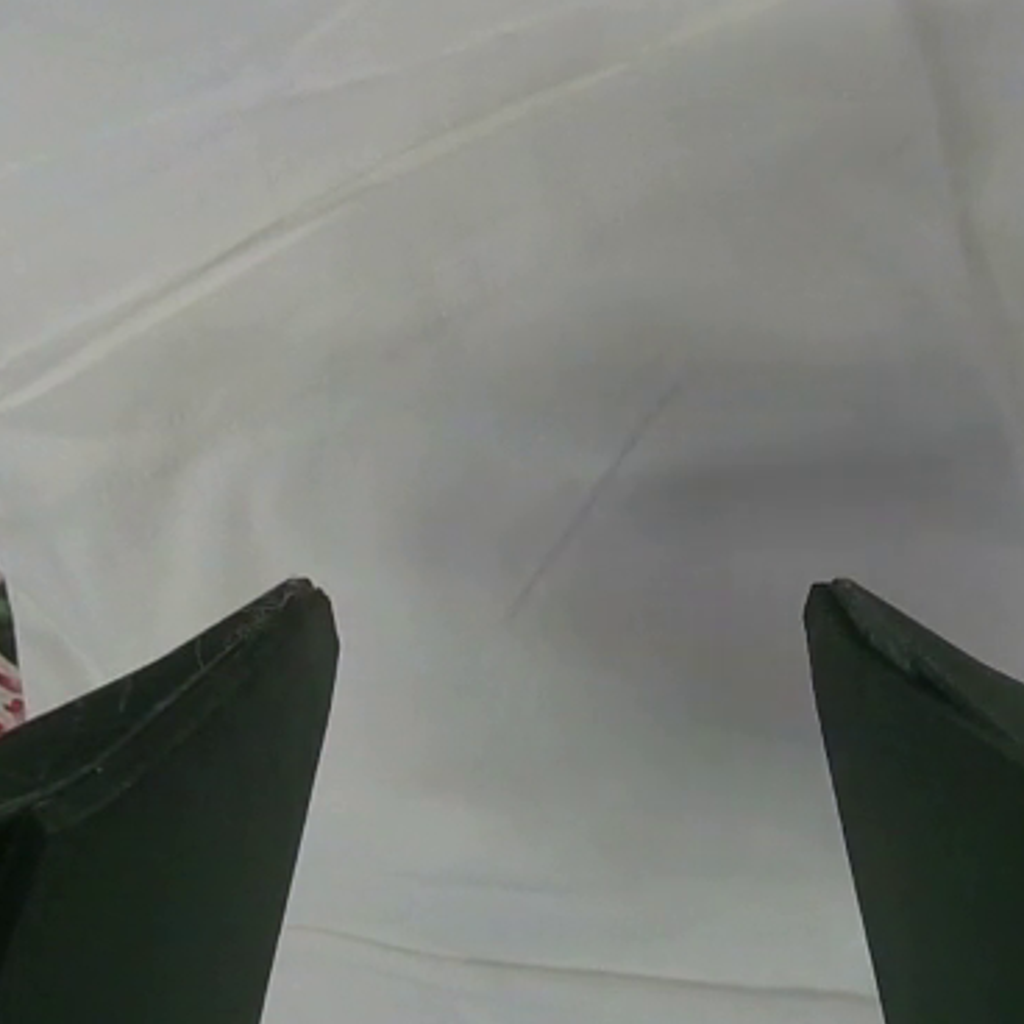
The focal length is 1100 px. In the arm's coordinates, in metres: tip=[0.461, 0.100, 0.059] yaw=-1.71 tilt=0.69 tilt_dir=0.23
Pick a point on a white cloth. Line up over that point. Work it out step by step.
White cloth: at (569, 226)
Where the gripper would land: (640, 520)
Error right in the picture ~ -0.012 m
Error up in the picture ~ 0.049 m
Picture right, in the arm's axes = (cos(yaw), sin(yaw)) = (cos(-1.71), sin(-1.71)) = (-0.139, -0.990)
Picture up, in the arm's axes = (-sin(yaw), cos(yaw)) = (0.990, -0.139)
Move = error right * picture right + error up * picture up = -0.012 * (-0.139, -0.990) + 0.049 * (0.990, -0.139) = (0.050, 0.005) m
Goal = tip + move = (0.461, 0.100) + (0.050, 0.005) = (0.511, 0.105) m
Distance to move = sqrt(0.050**2 + 0.005**2) = 0.050 m
Lined up before moving (within 0.02 m)? 0.050 >= 0.02, so no
